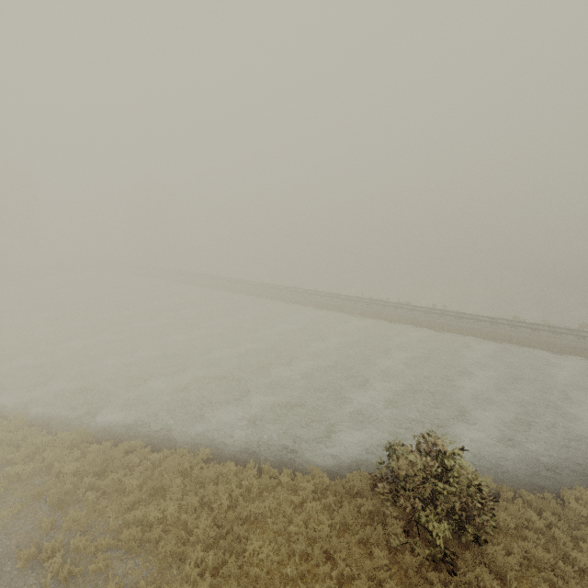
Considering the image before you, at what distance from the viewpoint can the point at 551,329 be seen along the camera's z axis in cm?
2517

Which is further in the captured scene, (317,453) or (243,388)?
(243,388)

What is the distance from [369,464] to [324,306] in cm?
2154

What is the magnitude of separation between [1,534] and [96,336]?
17815 millimetres

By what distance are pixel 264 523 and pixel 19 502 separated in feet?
25.3

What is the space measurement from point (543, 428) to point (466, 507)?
27.8 feet

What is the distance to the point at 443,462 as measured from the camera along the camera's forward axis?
26.4 feet

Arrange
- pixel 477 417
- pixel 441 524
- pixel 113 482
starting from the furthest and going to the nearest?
pixel 477 417 > pixel 113 482 > pixel 441 524

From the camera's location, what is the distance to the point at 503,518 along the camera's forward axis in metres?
8.93

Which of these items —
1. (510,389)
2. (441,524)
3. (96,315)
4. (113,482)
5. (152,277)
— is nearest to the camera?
(441,524)

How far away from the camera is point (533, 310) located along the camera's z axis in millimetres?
34594

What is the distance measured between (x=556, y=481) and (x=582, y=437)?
419 cm

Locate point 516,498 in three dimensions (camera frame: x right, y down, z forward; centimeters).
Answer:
(751, 689, 991)

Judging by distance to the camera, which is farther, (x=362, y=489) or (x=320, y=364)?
(x=320, y=364)

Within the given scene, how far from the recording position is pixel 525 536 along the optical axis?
8.64 m

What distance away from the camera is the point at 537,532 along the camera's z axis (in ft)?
29.0

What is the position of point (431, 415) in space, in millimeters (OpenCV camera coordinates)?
(6869, 6088, 14703)

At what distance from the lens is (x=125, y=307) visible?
107 ft

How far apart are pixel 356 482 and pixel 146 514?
661 centimetres

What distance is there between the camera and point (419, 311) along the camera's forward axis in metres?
29.5

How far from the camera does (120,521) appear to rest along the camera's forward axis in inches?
348

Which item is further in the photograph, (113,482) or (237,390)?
(237,390)

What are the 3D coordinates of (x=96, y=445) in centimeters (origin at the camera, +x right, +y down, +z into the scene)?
(-776, 592, 1152)
